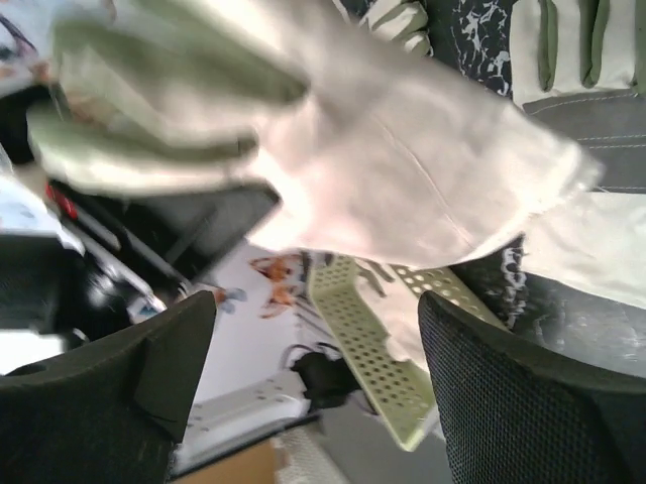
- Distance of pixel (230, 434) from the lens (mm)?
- The camera is 548 mm from pixel (230, 434).
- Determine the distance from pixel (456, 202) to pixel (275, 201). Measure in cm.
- It comes to 9.8 cm.
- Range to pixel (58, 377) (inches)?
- The camera is 2.6 in from pixel (58, 377).
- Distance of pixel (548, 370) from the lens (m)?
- It's roughly 0.073 m from the lens.
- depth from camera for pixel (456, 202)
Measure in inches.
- About 8.4 in.
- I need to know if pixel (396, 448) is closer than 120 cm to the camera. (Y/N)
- Y
